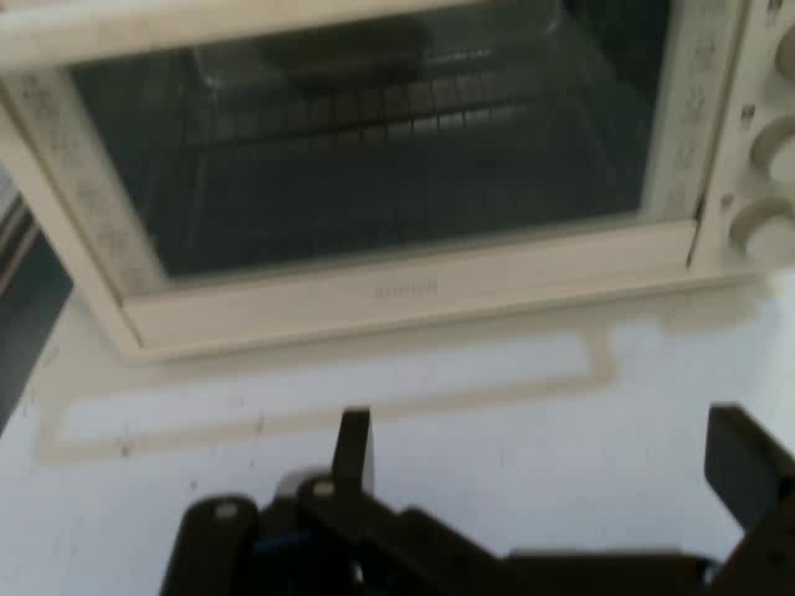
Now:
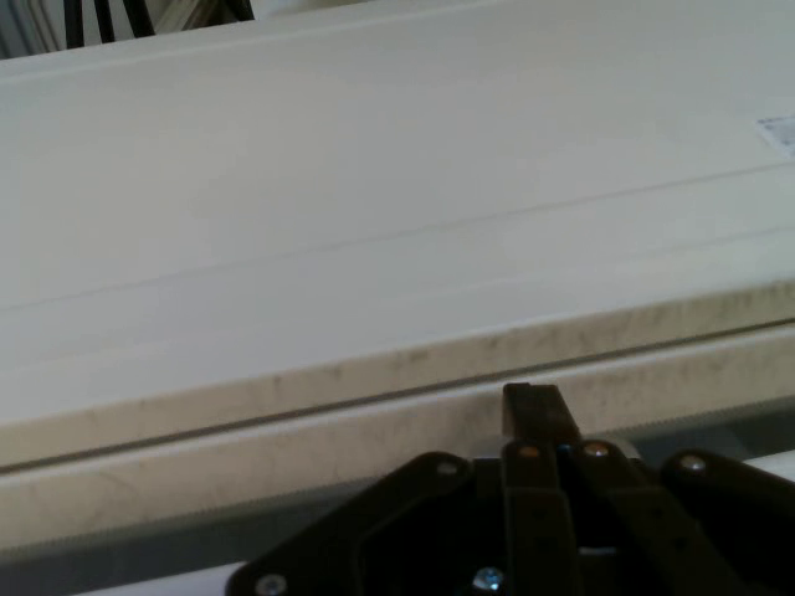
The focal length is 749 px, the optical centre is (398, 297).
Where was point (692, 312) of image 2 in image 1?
out of view
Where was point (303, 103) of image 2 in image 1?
out of view
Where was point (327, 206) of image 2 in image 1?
out of view
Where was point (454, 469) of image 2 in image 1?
on the gripper
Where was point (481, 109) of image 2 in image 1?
out of view
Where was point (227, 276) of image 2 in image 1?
out of view
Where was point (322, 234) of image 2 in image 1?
out of view
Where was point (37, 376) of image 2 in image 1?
out of view
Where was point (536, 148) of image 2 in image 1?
out of view
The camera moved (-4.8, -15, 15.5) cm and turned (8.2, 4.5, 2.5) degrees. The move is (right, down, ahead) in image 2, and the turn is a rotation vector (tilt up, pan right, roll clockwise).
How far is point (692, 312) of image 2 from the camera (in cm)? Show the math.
In image 1: out of view, so can't triangulate
Depth ≈ 21.8 cm
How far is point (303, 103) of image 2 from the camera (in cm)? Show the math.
In image 1: out of view, so can't triangulate
Depth ≈ 34.6 cm
